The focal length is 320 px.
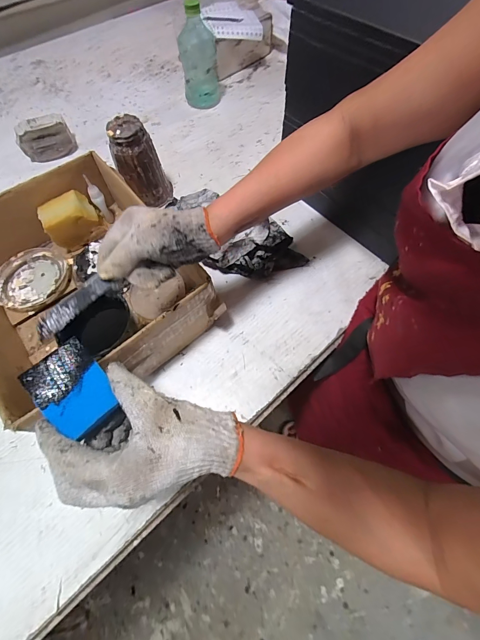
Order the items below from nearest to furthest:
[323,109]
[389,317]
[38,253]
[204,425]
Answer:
[204,425]
[389,317]
[323,109]
[38,253]

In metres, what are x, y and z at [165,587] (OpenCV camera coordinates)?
(-0.228, 0.781, 1.161)

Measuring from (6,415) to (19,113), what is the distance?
763mm

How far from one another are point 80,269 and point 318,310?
0.374m

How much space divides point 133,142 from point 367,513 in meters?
0.521

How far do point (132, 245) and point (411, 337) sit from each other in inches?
9.76

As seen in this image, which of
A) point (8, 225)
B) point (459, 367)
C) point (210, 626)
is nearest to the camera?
point (459, 367)

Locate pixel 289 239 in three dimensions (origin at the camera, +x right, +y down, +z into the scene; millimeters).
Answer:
(85, -144, 530)

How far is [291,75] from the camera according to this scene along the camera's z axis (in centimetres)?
39.9

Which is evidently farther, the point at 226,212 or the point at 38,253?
the point at 38,253

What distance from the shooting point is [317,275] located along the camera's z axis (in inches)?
20.44

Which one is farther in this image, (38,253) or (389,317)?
(38,253)

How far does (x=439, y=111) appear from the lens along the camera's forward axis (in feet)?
0.778

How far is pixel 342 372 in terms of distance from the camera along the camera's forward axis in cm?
49.8

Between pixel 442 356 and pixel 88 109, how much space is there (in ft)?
2.843

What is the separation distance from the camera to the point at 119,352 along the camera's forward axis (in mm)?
353

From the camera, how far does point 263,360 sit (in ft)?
1.558

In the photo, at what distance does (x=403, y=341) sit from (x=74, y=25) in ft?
4.243

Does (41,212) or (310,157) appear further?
(41,212)

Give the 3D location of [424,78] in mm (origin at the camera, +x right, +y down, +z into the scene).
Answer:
(148, -193, 222)

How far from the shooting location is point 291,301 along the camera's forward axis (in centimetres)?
50.3

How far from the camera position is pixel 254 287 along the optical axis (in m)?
0.514

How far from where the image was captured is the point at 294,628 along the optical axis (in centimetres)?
109.0
